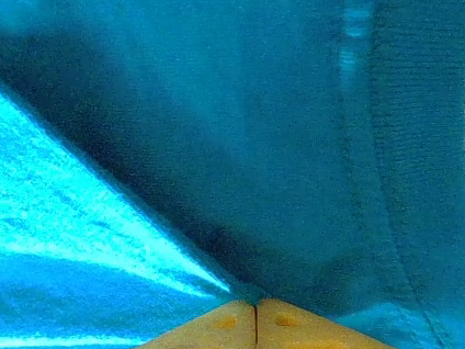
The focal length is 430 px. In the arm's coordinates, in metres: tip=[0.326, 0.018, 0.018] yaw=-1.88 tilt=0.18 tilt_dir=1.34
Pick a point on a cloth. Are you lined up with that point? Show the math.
Cloth: pixel (196, 107)
Going straight down, the gripper lands at: (259, 304)
Error right in the picture ≈ -0.011 m
Error up in the picture ≈ 0.047 m
Picture right, in the arm's axes = (cos(yaw), sin(yaw)) = (cos(-1.88), sin(-1.88)) = (-0.304, -0.953)
Picture up, in the arm's axes = (-sin(yaw), cos(yaw)) = (0.953, -0.304)
Move = error right × picture right + error up × picture up = -0.011 × (-0.304, -0.953) + 0.047 × (0.953, -0.304) = (0.048, -0.004) m
New position = tip + move = (0.326, 0.018) + (0.048, -0.004) = (0.374, 0.014) m
Distance to move = √(0.048² + (-0.004)²) = 0.048 m
Lined up (within 0.02 m)? 0.048 ≥ 0.02, so no
